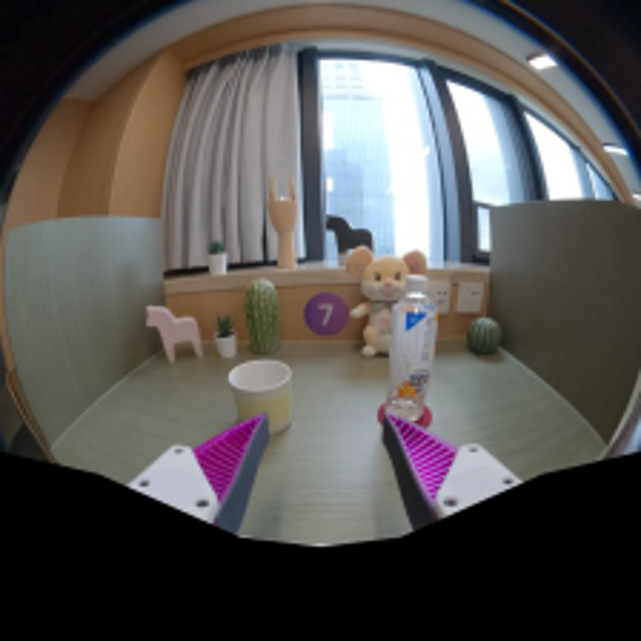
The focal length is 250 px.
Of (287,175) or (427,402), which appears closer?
(427,402)

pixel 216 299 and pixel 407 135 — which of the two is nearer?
pixel 216 299

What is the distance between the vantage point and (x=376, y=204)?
46.37 inches

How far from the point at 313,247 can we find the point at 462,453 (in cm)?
109.3

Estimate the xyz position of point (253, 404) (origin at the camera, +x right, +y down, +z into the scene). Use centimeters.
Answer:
(-9.1, 11.3, 31.2)

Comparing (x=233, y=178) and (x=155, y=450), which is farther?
(x=233, y=178)

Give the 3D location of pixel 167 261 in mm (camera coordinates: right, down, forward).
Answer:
(-659, -248, 905)

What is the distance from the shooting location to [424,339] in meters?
0.299

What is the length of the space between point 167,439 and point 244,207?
0.830 m

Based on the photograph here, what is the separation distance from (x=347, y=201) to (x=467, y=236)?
649mm

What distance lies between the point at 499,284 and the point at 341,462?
623 millimetres

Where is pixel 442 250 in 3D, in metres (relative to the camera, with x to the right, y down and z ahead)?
(0.673, -0.386, 1.244)

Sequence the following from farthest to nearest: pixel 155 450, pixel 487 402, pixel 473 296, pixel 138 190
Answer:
pixel 138 190 > pixel 473 296 > pixel 487 402 > pixel 155 450

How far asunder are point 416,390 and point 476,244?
3.716 ft

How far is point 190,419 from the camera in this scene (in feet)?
1.184

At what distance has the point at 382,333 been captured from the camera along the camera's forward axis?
56.8 centimetres

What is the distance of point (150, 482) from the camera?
6.2cm

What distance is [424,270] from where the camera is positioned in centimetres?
54.9

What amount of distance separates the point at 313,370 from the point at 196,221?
720 mm

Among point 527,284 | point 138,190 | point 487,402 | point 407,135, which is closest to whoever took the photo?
point 487,402

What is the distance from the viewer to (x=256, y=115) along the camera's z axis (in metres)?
0.766

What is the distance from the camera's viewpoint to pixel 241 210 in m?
0.861

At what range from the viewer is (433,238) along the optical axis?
4.026 ft
